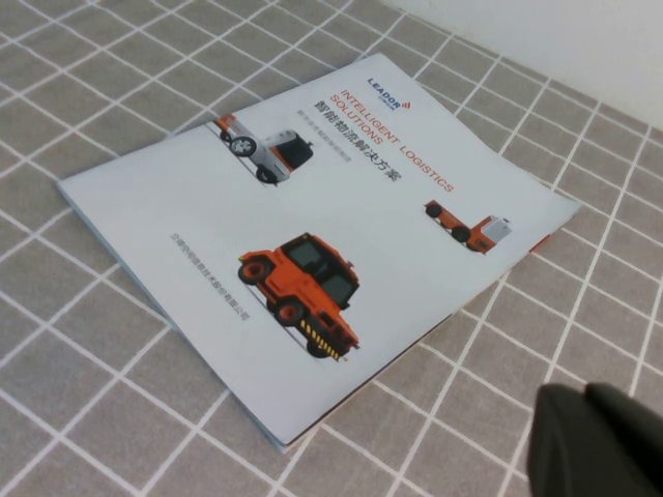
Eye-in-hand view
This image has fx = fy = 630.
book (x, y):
x=312, y=238
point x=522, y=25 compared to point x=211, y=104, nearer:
point x=211, y=104
